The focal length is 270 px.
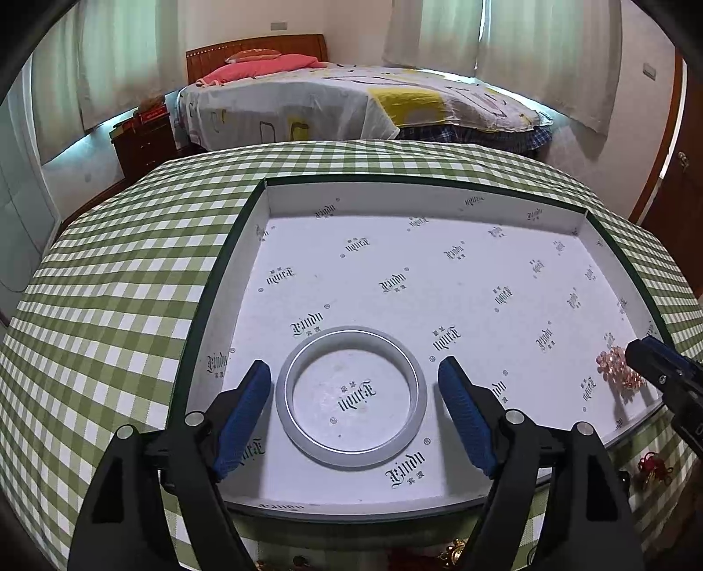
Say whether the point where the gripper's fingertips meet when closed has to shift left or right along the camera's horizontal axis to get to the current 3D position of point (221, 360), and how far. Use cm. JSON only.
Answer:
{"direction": "left", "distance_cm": 6.9}

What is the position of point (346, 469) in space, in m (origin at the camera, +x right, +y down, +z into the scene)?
(-0.004, 0.076, 0.100)

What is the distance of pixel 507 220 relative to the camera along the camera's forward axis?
0.220m

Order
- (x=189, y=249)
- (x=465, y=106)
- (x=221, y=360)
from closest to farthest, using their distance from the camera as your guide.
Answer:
(x=221, y=360) → (x=189, y=249) → (x=465, y=106)

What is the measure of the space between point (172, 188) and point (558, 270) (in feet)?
1.438

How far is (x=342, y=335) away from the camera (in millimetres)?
138

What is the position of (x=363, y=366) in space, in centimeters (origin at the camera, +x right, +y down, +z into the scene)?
(0.4, 3.7, 13.3)

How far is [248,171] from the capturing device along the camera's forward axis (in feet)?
0.928

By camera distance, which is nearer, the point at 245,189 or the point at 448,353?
the point at 448,353

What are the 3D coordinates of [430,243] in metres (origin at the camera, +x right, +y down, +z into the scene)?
(0.057, -0.038, 0.197)

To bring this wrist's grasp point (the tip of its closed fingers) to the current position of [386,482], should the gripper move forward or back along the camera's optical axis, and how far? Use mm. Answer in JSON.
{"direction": "back", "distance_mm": 35}

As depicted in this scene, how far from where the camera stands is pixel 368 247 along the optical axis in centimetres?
19.2

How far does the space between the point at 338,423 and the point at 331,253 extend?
0.375 ft

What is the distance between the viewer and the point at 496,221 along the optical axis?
22.0 cm

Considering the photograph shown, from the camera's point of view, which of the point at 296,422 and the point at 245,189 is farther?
the point at 245,189

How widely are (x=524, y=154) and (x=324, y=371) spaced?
145.9 centimetres

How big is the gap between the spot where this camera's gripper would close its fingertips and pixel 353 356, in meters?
0.006

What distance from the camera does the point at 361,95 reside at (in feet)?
1.310

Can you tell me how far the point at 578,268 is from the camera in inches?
7.48

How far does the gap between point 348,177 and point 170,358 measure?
18.0cm

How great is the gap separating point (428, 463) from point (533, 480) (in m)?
0.065

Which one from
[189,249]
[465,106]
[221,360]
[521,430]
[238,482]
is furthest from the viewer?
[465,106]

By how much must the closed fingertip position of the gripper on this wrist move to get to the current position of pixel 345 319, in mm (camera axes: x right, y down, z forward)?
(-5, -21, 21)

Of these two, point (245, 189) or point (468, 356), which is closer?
point (468, 356)

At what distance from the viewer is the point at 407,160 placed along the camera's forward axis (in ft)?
0.977

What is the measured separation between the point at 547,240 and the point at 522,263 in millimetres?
65

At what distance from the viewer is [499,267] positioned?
183 millimetres
